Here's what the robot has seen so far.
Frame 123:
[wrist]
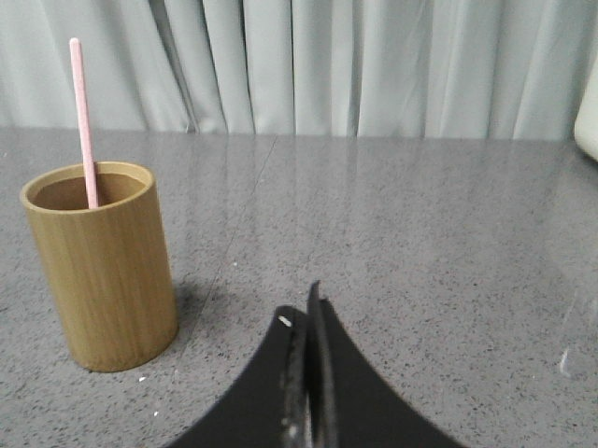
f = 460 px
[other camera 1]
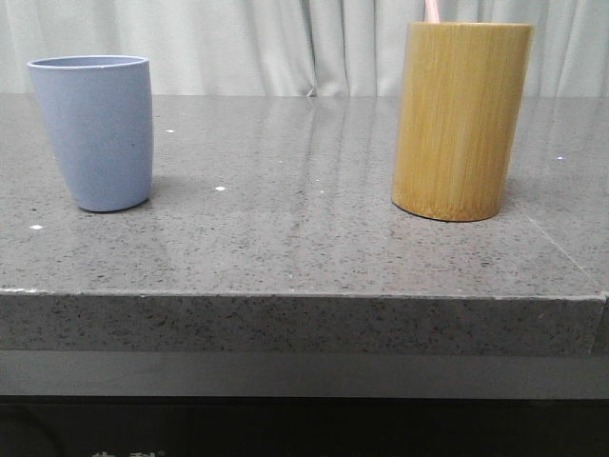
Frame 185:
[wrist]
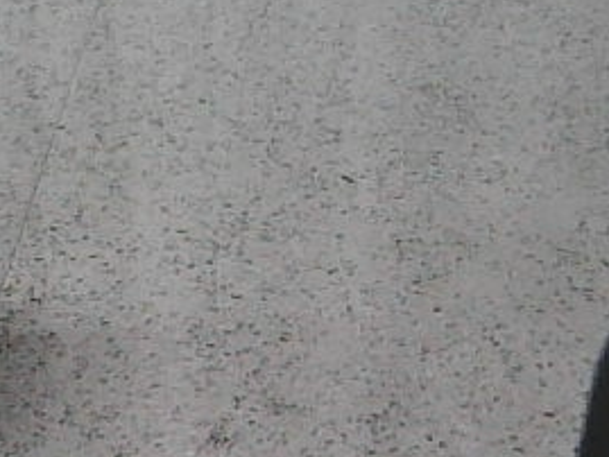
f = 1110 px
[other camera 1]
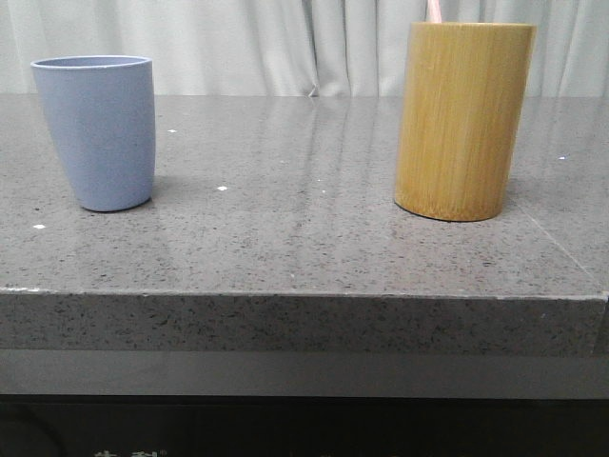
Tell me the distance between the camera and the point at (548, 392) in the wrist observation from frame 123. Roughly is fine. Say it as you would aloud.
thirty-one centimetres

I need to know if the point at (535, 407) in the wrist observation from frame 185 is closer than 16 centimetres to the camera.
no

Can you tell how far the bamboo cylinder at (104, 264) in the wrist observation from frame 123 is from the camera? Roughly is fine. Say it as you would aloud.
twenty-nine centimetres

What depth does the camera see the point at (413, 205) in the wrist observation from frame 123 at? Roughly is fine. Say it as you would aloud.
fifty-six centimetres

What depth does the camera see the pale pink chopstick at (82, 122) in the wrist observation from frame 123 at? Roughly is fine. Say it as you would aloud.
thirty-three centimetres

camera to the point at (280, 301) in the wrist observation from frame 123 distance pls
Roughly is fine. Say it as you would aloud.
forty centimetres

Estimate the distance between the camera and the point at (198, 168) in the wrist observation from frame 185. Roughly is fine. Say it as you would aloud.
forty-five centimetres

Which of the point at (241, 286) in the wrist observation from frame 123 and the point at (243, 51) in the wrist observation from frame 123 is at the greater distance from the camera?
the point at (243, 51) in the wrist observation from frame 123

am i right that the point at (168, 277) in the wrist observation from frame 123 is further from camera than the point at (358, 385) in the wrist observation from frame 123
yes

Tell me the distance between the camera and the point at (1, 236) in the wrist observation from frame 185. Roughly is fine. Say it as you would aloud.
forty-one centimetres

